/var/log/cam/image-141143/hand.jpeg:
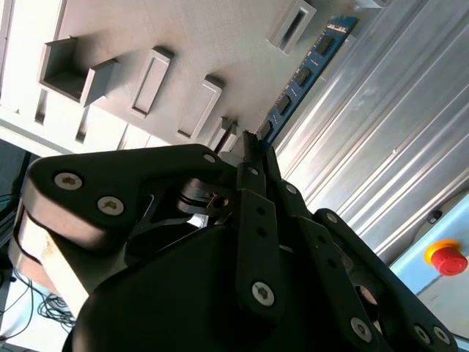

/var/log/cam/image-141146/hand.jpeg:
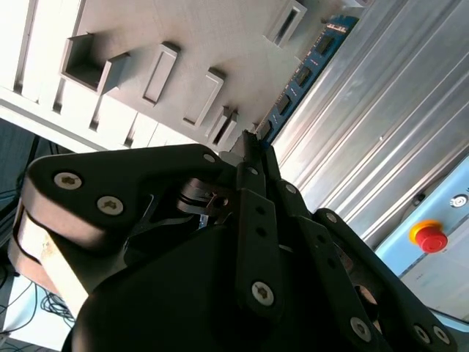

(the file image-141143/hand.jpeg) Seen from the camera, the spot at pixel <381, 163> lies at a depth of 11.5 inches.
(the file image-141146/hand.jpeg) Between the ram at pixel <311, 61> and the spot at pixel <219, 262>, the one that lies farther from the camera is the ram at pixel <311, 61>.
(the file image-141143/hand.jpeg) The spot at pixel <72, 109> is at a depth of 10.6 inches.
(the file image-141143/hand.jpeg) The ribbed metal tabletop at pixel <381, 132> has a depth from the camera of 10.8 inches.
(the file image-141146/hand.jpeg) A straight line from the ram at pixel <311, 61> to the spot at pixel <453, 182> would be 9.6 inches long.
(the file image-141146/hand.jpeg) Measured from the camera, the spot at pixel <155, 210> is 4.2 inches away.
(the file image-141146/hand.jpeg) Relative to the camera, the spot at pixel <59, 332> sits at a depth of 63.0 inches.
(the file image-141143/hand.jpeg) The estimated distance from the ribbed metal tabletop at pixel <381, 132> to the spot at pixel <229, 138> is 5.8 inches.
